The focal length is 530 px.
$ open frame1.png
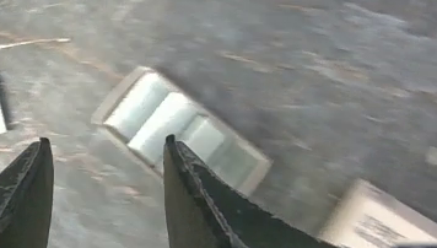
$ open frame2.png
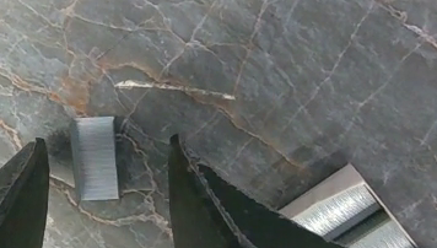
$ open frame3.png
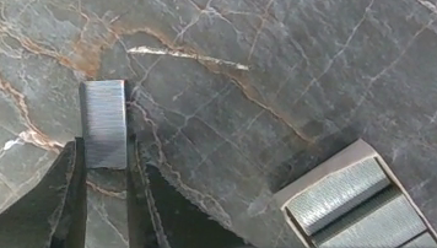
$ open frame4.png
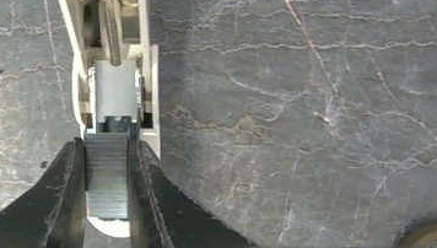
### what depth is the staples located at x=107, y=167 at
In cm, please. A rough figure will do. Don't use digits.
Fourteen centimetres

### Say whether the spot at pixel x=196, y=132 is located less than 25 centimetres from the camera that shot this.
Yep

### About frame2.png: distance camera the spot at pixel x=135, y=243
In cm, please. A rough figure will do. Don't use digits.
Sixteen centimetres

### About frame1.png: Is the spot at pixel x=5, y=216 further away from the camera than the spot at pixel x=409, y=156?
Nope

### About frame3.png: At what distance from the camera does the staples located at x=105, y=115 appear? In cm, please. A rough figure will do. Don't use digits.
Fifteen centimetres

